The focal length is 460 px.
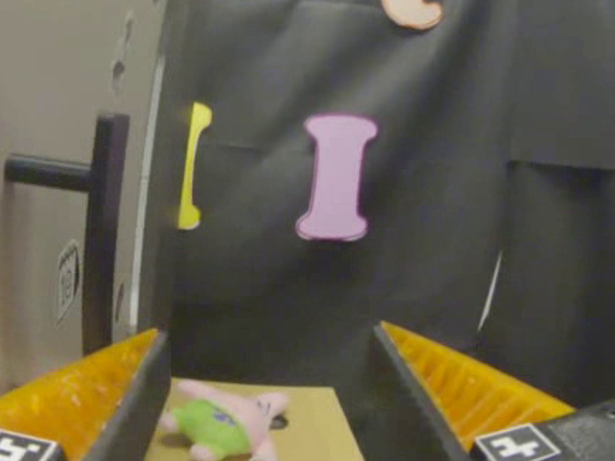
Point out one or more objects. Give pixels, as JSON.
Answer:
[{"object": "dark bar handle", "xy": [105, 219]}]

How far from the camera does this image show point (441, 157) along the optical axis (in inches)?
42.07

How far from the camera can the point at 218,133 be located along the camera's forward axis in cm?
95.7

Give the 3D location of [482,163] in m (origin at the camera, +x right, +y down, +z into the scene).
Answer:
(0.439, -0.177, 1.086)

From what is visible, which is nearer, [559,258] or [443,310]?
[559,258]

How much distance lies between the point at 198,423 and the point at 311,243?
1.736 feet

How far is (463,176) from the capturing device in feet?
3.56

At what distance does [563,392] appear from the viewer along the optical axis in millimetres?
857

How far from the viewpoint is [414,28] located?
3.235ft

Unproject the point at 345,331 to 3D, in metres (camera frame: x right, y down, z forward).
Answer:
(0.099, 0.292, 1.137)

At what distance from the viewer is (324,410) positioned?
910 millimetres

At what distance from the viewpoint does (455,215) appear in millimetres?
1104

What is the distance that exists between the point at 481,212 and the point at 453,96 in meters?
0.34

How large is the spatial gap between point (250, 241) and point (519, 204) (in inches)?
25.96

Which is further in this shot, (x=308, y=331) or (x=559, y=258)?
(x=308, y=331)

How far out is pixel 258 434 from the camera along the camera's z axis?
2.362 feet

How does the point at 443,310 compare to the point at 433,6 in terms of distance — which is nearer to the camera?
the point at 433,6

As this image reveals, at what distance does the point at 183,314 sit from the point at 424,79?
84.0cm
